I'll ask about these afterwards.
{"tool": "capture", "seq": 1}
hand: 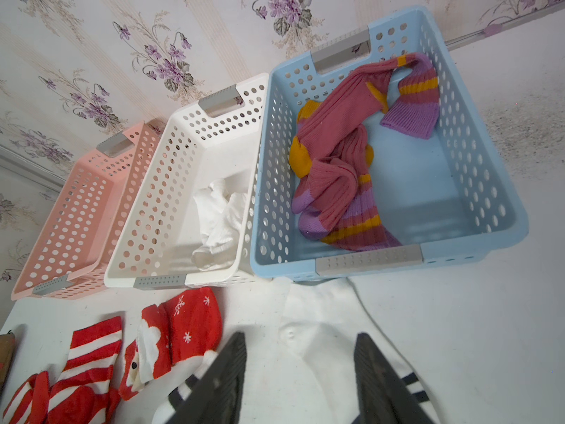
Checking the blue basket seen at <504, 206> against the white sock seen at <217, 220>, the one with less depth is the blue basket.
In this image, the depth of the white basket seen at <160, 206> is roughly 39 centimetres.
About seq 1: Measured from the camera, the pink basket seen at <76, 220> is 52 centimetres away.
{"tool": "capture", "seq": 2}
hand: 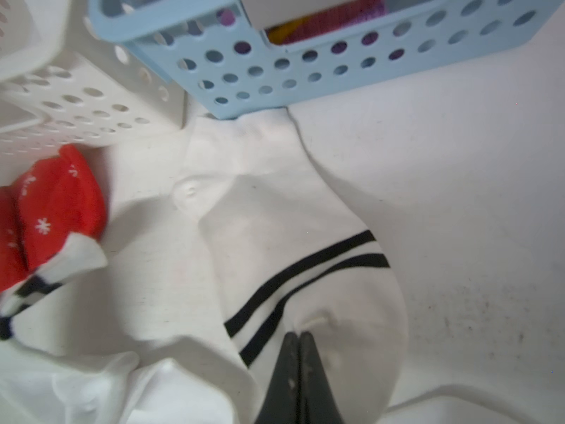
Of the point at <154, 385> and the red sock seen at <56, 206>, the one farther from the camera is the red sock seen at <56, 206>.
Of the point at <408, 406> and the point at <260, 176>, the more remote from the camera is the point at <260, 176>.
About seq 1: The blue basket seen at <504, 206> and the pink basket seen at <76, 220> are 68 centimetres apart.
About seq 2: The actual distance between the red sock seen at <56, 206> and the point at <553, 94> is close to 33 centimetres.
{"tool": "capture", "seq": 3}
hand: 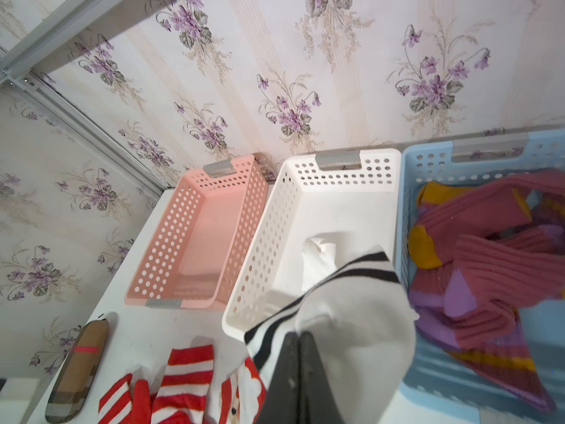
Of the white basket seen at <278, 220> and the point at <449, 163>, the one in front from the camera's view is the point at <449, 163>.
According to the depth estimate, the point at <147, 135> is 62 centimetres from the camera.
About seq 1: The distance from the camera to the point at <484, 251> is 15 centimetres.
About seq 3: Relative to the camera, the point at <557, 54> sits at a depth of 27 centimetres.
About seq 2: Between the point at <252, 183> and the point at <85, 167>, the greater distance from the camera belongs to the point at <85, 167>.
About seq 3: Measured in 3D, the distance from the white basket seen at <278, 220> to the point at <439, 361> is 29 centimetres.
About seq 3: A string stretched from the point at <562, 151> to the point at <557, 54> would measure 11 centimetres.
